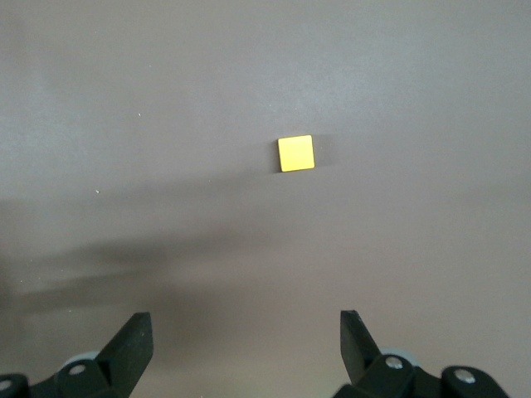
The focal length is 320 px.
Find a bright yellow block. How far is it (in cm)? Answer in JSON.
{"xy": [295, 149], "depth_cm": 51.6}
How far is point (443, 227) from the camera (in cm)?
55.7
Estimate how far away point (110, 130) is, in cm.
53.0
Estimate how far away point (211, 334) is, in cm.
60.7
